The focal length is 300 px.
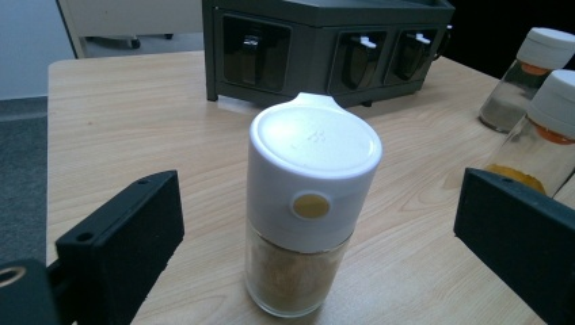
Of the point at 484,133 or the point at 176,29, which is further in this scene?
the point at 176,29

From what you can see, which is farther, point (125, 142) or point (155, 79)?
point (155, 79)

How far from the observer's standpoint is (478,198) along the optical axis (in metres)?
0.089

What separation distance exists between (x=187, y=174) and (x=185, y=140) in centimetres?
7.3

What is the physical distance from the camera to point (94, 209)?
11.79 inches

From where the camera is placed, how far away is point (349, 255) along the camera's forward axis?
291mm

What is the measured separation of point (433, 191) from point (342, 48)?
0.246m

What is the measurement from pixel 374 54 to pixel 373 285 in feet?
1.113

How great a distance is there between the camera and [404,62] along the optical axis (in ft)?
1.741

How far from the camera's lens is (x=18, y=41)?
51.96 inches

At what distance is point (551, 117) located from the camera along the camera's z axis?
0.294 metres

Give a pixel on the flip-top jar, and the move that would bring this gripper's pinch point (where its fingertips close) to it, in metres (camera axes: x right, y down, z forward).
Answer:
(309, 203), offset (0.002, 0.014, 0.044)

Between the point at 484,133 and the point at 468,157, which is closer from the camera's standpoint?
the point at 468,157

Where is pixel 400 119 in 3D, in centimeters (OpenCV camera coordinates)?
(20.5, -7.9, 53.6)

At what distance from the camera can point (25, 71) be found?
54.82 inches

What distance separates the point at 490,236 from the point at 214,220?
0.261 m

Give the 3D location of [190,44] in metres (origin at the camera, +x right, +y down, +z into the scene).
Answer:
(-0.695, -0.852, 2.096)

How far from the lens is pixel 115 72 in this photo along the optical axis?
0.552m
